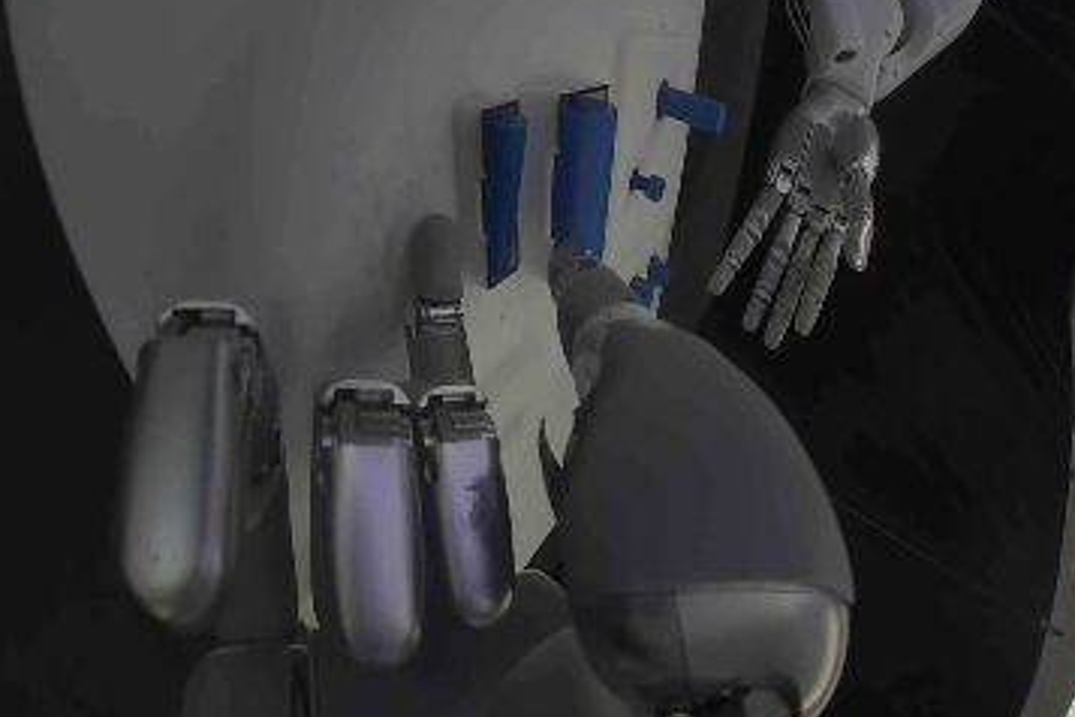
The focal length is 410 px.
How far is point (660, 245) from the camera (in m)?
0.375
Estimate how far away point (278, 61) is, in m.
0.090
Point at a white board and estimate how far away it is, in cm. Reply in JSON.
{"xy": [251, 73], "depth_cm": 8.5}
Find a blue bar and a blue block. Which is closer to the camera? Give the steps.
Blue bar: pixel (585, 118), depth ≈ 15.4 cm
Blue block: pixel (691, 109), depth ≈ 23.5 cm
Depths: 15.4 < 23.5
Answer: blue bar
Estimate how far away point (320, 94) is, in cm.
10.2
